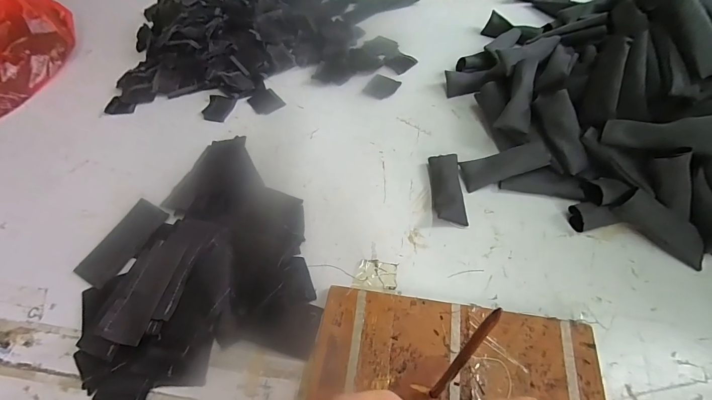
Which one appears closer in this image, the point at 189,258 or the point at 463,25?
the point at 189,258

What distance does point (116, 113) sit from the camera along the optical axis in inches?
23.27

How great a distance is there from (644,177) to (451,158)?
8.62 inches

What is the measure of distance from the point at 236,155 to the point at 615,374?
1.700ft

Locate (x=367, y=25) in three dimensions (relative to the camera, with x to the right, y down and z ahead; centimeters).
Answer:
(2.3, -34.7, 68.5)

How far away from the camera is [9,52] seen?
0.604 meters

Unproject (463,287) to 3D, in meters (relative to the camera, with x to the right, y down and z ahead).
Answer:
(0.123, 0.099, 0.392)

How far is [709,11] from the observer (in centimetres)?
38.4

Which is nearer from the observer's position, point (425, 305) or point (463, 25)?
point (425, 305)

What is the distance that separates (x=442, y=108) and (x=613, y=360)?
39.1 cm

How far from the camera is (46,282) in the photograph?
16.60 inches

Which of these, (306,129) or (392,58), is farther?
(392,58)

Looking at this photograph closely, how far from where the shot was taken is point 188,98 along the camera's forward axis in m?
0.599

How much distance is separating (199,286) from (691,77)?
59.1 centimetres

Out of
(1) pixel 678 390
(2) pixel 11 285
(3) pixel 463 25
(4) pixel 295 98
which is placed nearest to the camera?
(1) pixel 678 390

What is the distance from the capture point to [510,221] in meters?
0.434

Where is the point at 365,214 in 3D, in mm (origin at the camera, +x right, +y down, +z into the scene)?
(13, 19, 451)

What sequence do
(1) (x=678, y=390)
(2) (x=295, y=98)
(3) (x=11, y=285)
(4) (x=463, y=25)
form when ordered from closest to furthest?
(1) (x=678, y=390), (3) (x=11, y=285), (2) (x=295, y=98), (4) (x=463, y=25)

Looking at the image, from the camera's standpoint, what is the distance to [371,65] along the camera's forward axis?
2.046 feet

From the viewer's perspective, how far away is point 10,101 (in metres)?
0.613

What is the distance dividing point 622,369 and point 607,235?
0.500 ft

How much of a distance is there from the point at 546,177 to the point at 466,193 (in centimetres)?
10.7

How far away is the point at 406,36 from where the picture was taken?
65.9cm
